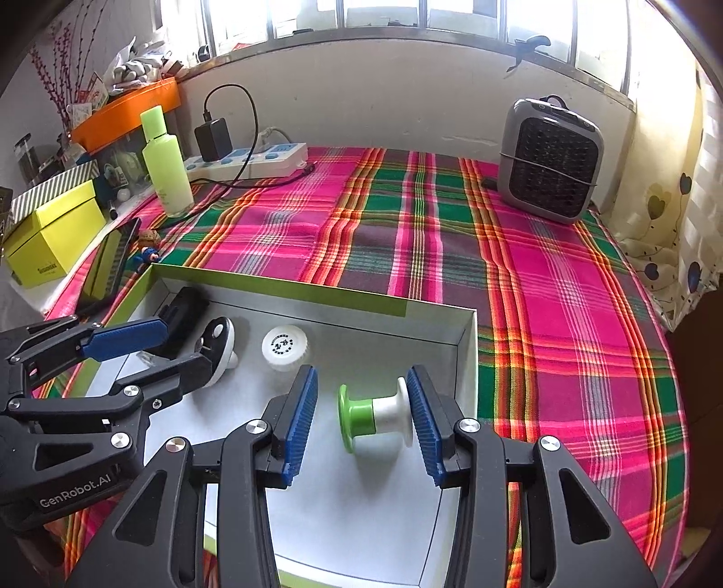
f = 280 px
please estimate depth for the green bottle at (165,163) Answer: ~24.5 cm
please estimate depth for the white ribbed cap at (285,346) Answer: ~14.7 cm
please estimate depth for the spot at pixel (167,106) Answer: ~35.1 cm
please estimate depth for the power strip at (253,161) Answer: ~32.9 cm
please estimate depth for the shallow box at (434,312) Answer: ~14.4 cm
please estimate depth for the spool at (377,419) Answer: ~11.2 cm
